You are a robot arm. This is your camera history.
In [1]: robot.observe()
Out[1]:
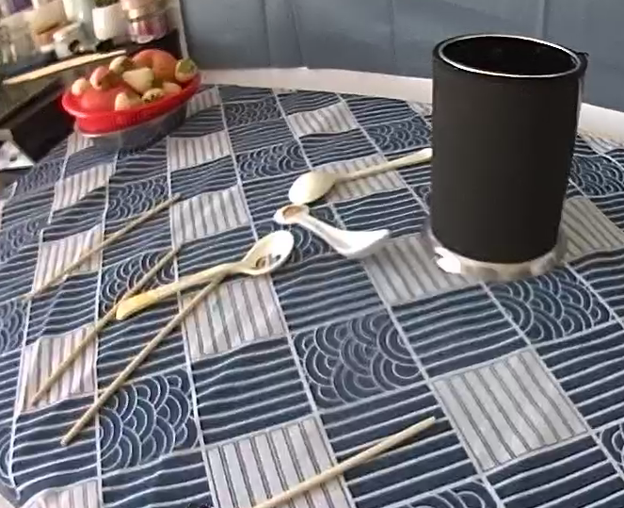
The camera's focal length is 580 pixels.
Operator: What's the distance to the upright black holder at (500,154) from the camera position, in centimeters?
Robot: ~36.7 centimetres.
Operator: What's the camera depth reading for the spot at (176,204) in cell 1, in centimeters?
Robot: ~57.9 centimetres.
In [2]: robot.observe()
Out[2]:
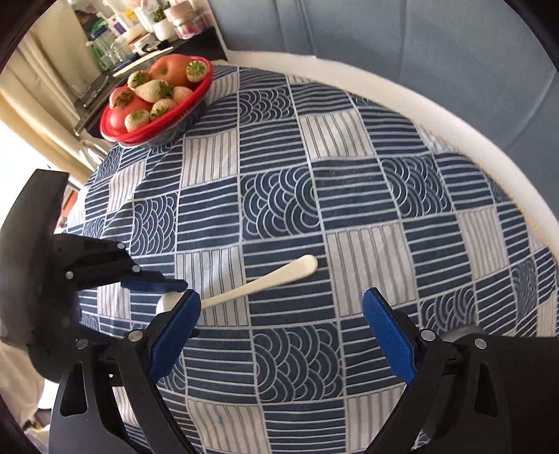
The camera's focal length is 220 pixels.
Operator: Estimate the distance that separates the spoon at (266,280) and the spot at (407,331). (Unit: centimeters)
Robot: ~12.7 centimetres.
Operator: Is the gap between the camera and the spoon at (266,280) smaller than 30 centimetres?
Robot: Yes.
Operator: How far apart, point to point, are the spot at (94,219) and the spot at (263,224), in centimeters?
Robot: ~28.3 centimetres.
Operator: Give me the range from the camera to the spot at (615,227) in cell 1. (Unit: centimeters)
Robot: ~45.7 centimetres.
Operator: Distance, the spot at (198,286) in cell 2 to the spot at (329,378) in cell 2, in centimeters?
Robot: ~14.5 centimetres.
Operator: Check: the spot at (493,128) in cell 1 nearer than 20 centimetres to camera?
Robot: No.
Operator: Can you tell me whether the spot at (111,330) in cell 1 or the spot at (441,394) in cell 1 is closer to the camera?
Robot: The spot at (441,394) in cell 1.
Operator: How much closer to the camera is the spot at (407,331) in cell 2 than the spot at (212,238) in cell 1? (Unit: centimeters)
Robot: 44.6 centimetres.
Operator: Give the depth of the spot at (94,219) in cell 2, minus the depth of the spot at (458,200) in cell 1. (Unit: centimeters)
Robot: -16.2 centimetres.
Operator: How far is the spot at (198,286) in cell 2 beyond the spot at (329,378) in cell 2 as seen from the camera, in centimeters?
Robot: ~4.4 centimetres.
